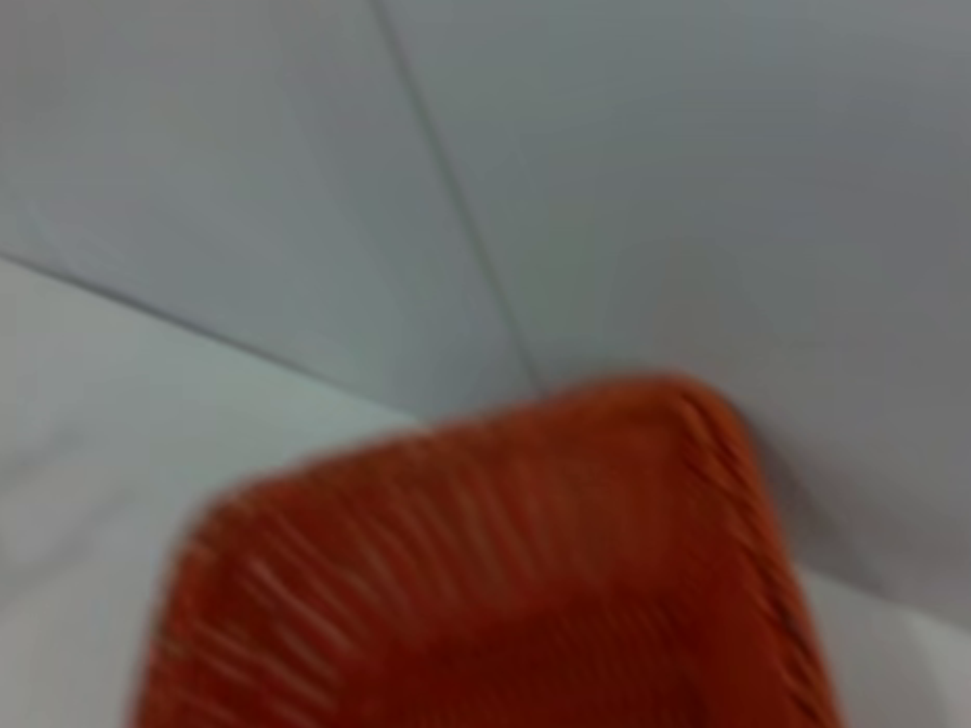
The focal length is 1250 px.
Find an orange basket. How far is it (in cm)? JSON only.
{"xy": [510, 635], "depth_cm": 52.3}
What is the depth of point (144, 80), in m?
0.520
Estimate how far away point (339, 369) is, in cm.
64.3
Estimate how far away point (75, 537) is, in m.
0.652
